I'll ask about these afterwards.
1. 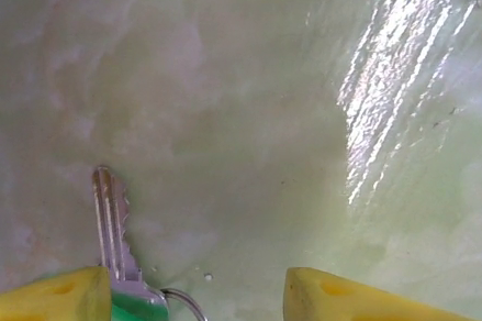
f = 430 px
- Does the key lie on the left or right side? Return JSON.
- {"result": "left"}
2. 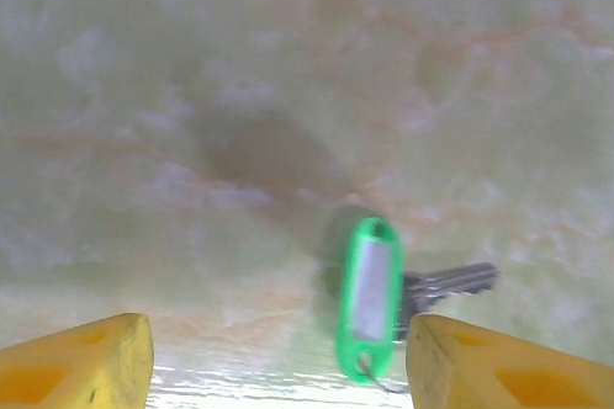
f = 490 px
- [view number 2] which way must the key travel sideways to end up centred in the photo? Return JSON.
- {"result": "left"}
